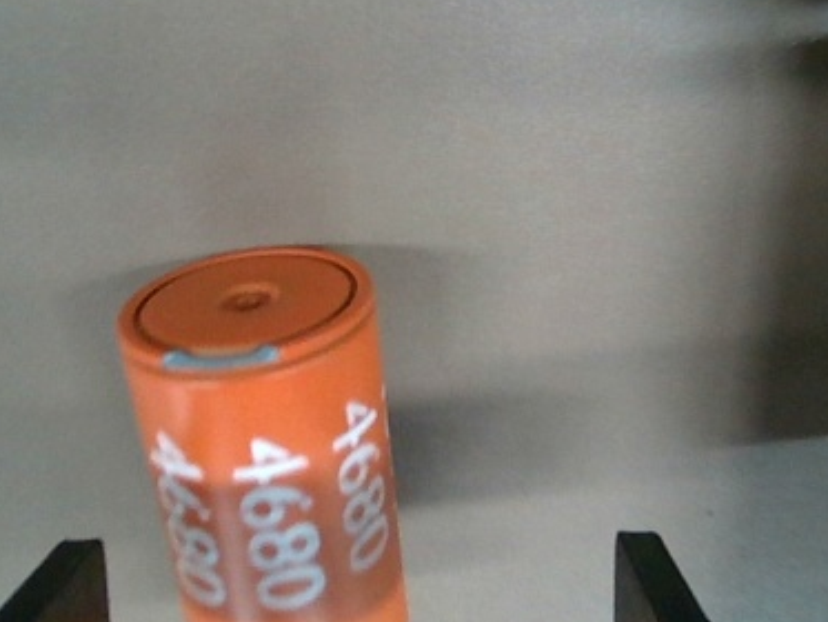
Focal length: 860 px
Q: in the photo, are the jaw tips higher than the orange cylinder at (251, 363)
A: no
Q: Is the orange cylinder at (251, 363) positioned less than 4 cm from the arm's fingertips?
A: no
